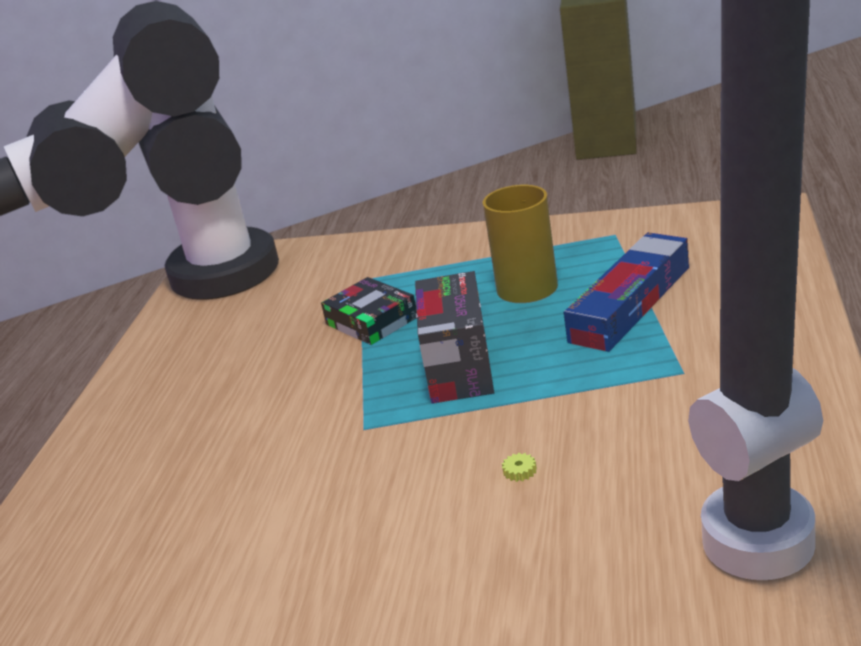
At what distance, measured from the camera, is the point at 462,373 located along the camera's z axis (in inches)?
43.21

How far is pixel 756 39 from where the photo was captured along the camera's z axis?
0.64 meters

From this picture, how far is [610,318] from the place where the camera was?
112.8cm

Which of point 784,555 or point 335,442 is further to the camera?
point 335,442

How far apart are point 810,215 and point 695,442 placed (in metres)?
0.60

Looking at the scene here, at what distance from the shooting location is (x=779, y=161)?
26.56 inches

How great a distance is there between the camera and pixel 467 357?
1089 mm

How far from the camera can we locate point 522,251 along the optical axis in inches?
48.27

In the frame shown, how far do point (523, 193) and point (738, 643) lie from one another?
61.2 cm

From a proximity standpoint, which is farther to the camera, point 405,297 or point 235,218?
point 235,218

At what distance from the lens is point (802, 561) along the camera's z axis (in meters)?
0.83

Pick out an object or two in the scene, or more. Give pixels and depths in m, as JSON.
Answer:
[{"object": "mug", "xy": [520, 243], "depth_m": 1.221}, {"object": "box", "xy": [452, 337], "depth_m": 1.077}]

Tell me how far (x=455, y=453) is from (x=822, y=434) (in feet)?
1.07

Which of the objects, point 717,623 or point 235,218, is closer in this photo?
point 717,623

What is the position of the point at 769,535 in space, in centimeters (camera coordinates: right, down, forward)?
(25.0, 15.7, 82.7)

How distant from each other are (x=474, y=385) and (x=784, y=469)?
365 millimetres

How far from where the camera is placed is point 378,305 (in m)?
1.25

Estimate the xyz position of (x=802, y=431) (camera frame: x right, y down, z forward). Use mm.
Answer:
(262, 77, 790)
